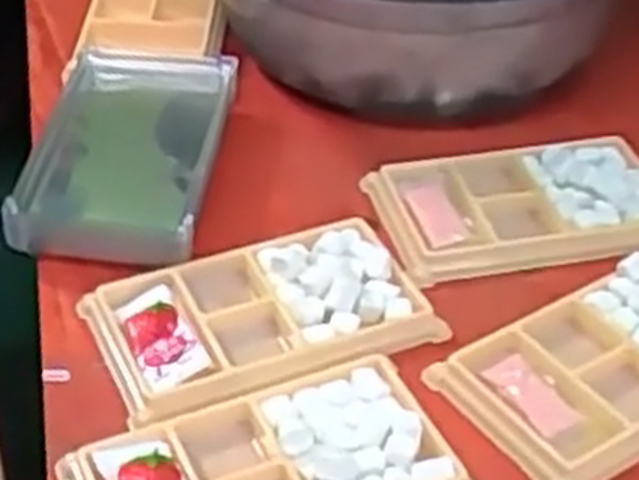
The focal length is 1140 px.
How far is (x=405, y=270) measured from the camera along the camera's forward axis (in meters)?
0.501

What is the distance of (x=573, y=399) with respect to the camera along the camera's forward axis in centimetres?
44.5

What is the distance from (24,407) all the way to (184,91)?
36.61 inches

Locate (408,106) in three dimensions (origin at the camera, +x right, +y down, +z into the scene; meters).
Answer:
(0.045, -0.069, 0.593)

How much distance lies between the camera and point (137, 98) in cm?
58.1

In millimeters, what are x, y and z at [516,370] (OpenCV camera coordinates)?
(78, 52, 459)

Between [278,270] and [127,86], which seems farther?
[127,86]

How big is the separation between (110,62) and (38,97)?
0.045 meters

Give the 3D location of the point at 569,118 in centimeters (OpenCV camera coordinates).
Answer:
(12.4, -6.0, 57.7)

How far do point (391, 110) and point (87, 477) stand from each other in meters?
0.272

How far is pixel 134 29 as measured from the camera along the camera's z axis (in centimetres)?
60.6

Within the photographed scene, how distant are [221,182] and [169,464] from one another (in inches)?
7.85

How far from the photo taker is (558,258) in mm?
509

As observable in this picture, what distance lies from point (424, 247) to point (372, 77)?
0.393 ft

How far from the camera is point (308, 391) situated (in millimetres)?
436

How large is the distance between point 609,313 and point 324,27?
204 millimetres

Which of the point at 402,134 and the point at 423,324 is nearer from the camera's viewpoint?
the point at 423,324

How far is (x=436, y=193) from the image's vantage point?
0.546 metres

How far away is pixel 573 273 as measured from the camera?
0.520 metres

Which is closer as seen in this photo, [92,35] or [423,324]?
[423,324]

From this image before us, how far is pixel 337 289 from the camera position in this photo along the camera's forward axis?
18.56 inches
